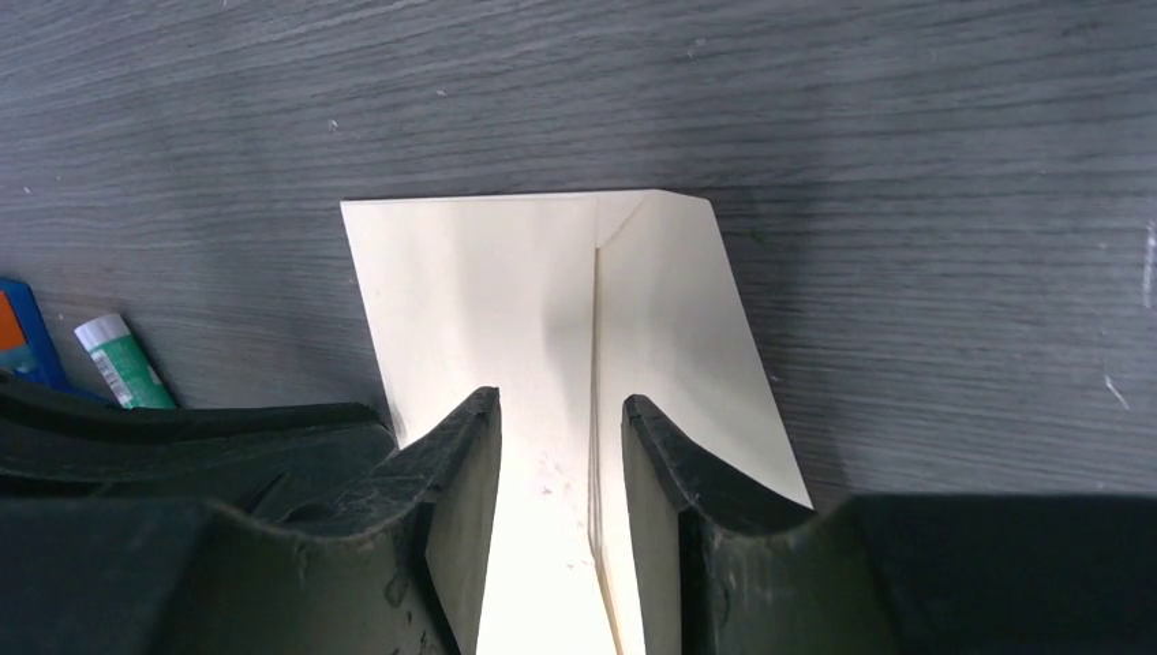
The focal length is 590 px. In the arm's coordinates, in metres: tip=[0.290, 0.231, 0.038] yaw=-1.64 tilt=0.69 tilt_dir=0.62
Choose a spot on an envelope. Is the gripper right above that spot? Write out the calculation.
Envelope: pixel (555, 296)
Spot straight below the gripper: (602, 368)
Gap right in the image ≈ -0.014 m
Gap up in the image ≈ 0.019 m
Image right, in the arm's axes = (cos(yaw), sin(yaw)) = (cos(-1.64), sin(-1.64)) = (-0.069, -0.998)
Image up, in the arm's axes = (-sin(yaw), cos(yaw)) = (0.998, -0.069)
Move = gap right × image right + gap up × image up = -0.014 × (-0.069, -0.998) + 0.019 × (0.998, -0.069) = (0.020, 0.013) m
Goal = tip + move = (0.290, 0.231) + (0.020, 0.013) = (0.310, 0.244) m
Distance to move = √(0.020² + 0.013²) = 0.024 m
Lined up (within 0.02 m)? 0.024 ≥ 0.02, so no
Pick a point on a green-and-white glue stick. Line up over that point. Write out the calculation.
Green-and-white glue stick: pixel (107, 337)
Spot straight below the gripper: (602, 368)
Gap right in the image ≈ -0.256 m
Gap up in the image ≈ -0.031 m (measured in the arm's xy plane; from this camera angle, the point appears above the landing spot)
Image right, in the arm's axes = (cos(yaw), sin(yaw)) = (cos(-1.64), sin(-1.64)) = (-0.069, -0.998)
Image up, in the arm's axes = (-sin(yaw), cos(yaw)) = (0.998, -0.069)
Move = gap right × image right + gap up × image up = -0.256 × (-0.069, -0.998) + (-0.031) × (0.998, -0.069) = (-0.013, 0.258) m
Goal = tip + move = (0.290, 0.231) + (-0.013, 0.258) = (0.277, 0.489) m
Distance to move = √((-0.013)² + 0.258²) = 0.258 m
Lined up already (within 0.02 m)? 0.258 ≥ 0.02, so no
